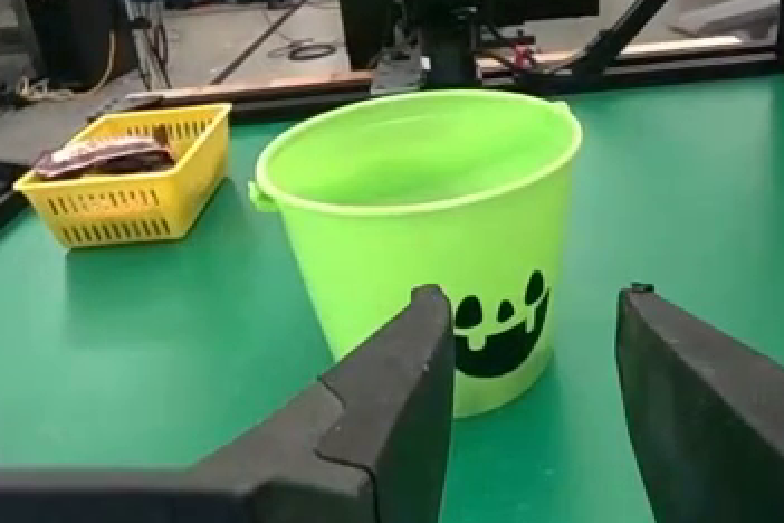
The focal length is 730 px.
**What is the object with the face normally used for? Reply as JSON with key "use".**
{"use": "collecting Halloween treats"}

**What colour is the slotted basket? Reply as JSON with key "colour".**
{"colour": "yellow"}

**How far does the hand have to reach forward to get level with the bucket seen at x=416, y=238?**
around 0.157 m

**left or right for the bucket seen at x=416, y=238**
left

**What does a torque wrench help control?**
How tightly a fastener is turned

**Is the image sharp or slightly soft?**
Slightly soft

